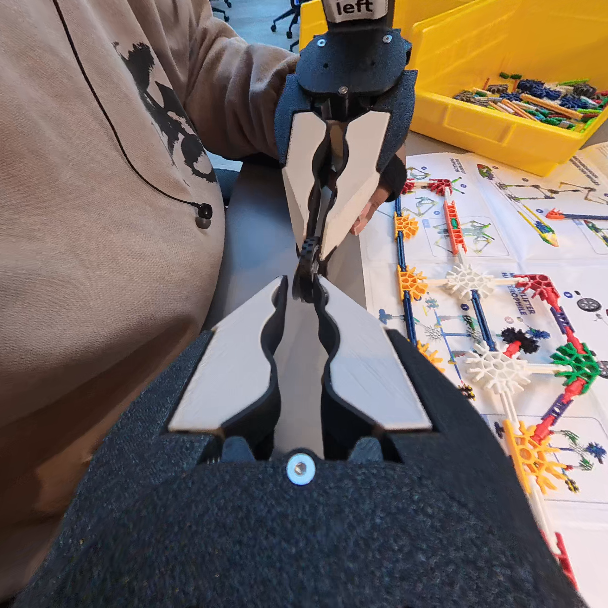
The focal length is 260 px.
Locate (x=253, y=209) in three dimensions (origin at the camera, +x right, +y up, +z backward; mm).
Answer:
(-60, 111, -301)

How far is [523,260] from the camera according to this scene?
238 mm

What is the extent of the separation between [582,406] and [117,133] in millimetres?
362

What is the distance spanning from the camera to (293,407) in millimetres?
182

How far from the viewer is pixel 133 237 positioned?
0.168m

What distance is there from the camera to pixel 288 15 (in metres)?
2.845

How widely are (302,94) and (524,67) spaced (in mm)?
517

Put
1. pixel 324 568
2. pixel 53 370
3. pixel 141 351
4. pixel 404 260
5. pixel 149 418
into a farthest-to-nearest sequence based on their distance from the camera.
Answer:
pixel 404 260, pixel 141 351, pixel 53 370, pixel 149 418, pixel 324 568

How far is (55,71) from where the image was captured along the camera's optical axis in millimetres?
141

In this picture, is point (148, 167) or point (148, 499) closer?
point (148, 499)

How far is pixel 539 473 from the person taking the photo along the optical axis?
0.476 feet

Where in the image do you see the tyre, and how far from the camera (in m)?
(309, 248), 0.150 m

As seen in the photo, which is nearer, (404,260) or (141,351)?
(141,351)

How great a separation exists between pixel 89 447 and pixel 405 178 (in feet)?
0.940

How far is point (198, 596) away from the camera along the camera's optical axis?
3.7 centimetres

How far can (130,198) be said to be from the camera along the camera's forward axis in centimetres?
17.4

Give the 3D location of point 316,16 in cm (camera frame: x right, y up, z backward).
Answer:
(2.0, 47.2, -42.0)

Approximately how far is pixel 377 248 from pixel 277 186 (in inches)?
6.22
